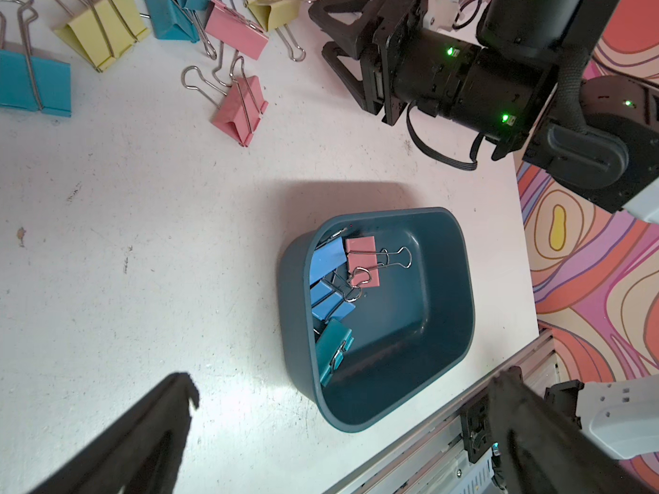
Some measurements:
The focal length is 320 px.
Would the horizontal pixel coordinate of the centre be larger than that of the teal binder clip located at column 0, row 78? Yes
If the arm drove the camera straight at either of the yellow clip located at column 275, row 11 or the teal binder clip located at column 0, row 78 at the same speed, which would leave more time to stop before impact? The yellow clip
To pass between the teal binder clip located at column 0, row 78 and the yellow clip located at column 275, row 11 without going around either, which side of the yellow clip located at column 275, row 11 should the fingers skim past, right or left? Left
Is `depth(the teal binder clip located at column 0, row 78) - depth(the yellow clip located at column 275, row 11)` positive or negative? Negative
